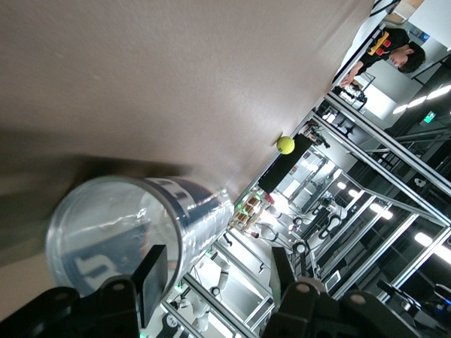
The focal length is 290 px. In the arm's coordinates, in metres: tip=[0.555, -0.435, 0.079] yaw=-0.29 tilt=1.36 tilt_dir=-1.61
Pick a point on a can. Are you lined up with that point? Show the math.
Can: pixel (119, 221)
Going straight down, the gripper lands at: (184, 240)
Gap right in the image ~ -0.026 m
Gap up in the image ~ -0.038 m, after correcting for the viewing angle (in raw pixels, the point is above the landing spot)
Image right, in the arm's axes = (cos(yaw), sin(yaw)) = (cos(-0.29), sin(-0.29)) = (0.958, -0.286)
Image up, in the arm's axes = (-sin(yaw), cos(yaw)) = (0.286, 0.958)
Move = gap right * image right + gap up * image up = -0.026 * (0.958, -0.286) + (-0.038) * (0.286, 0.958) = (-0.036, -0.029) m
Target = tip + move = (0.555, -0.435) + (-0.036, -0.029) = (0.519, -0.464) m
Distance to move = sqrt((-0.036)**2 + (-0.029)**2) = 0.046 m
Lined up (within 0.02 m)? 0.046 >= 0.02, so no
